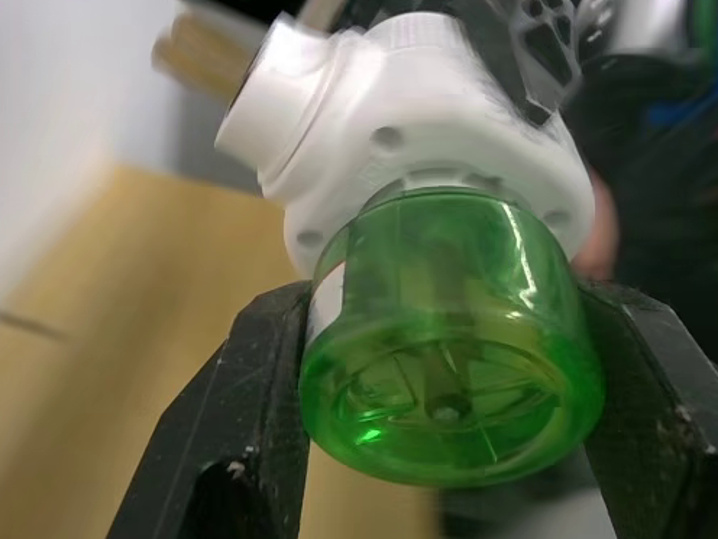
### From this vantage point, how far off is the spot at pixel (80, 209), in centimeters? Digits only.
47.9

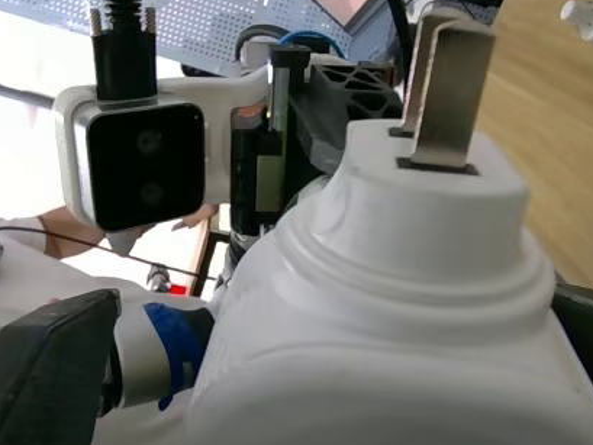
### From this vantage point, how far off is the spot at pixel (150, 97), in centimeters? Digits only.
18.6

